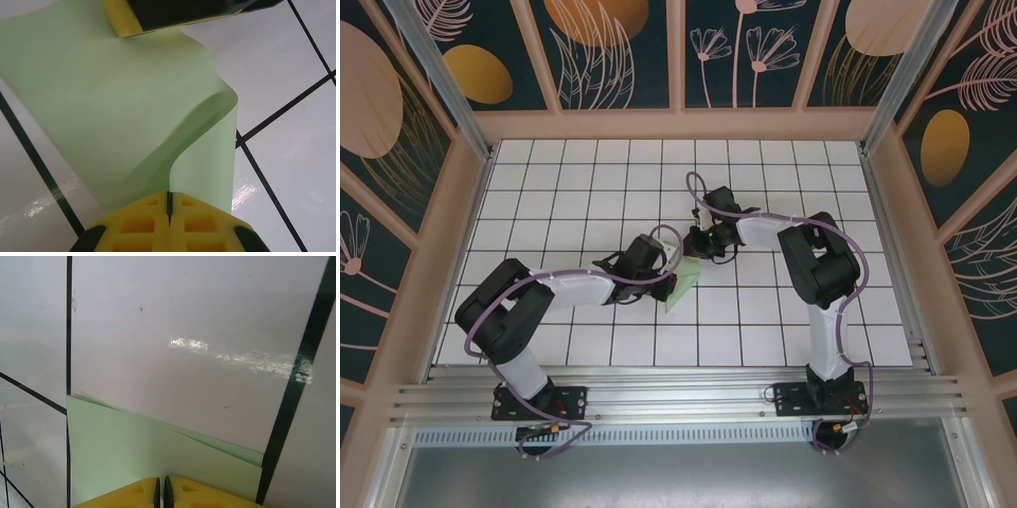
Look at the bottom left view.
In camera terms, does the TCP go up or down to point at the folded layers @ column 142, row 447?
up
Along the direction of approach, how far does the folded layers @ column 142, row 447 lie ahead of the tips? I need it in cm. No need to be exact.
about 1 cm
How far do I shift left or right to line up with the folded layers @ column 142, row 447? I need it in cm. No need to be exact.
1 cm to the left
